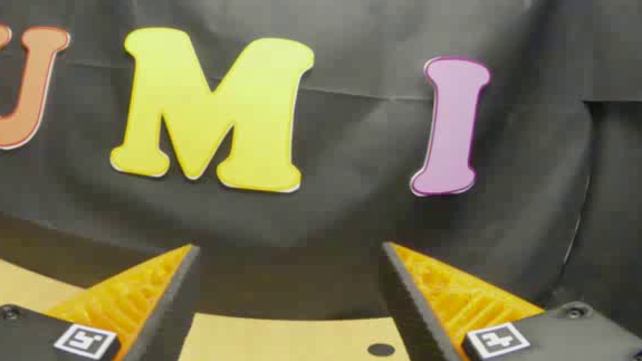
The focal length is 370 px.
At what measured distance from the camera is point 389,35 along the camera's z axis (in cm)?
64.8

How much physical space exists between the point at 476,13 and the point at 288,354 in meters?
0.877

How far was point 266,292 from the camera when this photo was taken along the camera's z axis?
72.2 cm

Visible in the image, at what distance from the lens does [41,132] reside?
562 millimetres

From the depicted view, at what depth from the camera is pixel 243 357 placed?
22.53 inches

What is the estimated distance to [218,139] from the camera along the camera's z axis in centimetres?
63.0

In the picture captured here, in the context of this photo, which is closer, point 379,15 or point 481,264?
point 379,15

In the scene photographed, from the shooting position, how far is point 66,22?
1.745 ft

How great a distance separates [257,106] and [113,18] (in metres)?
0.366

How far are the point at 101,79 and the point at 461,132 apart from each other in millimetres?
741

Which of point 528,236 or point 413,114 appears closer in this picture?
point 413,114

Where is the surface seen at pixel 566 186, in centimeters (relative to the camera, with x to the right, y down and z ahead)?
(64.7, 5.8, 79.3)

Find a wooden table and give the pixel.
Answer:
(290, 348)

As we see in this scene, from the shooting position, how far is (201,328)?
642mm

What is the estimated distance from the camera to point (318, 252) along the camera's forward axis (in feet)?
2.348

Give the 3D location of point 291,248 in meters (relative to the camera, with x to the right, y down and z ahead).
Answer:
(-0.055, 0.156, 0.702)

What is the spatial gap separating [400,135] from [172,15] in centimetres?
52.3
